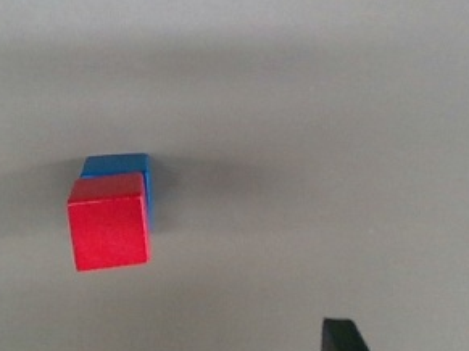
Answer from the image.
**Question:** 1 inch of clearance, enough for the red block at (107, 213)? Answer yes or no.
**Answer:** no

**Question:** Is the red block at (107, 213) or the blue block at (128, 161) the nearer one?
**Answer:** red block

